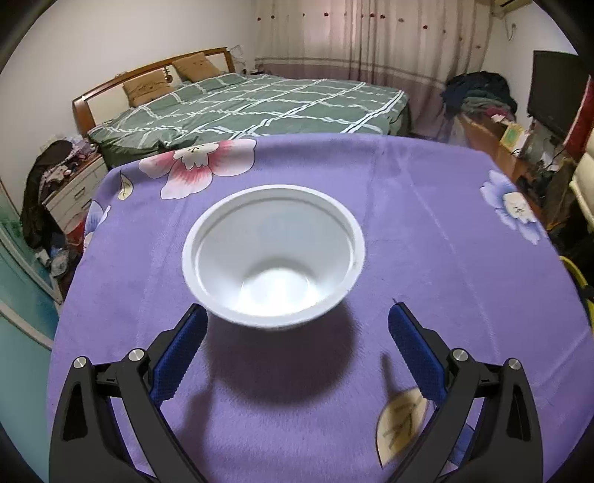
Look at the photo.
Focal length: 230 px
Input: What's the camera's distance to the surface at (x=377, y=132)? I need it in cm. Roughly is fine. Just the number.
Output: 74
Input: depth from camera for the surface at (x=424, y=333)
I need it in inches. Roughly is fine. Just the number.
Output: 3
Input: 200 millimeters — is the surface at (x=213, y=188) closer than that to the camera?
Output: nope
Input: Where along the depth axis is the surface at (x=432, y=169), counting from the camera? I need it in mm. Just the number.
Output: 249
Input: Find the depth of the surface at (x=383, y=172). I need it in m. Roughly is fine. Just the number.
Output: 0.25
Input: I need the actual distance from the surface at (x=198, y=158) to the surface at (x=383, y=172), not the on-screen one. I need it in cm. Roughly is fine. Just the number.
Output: 23
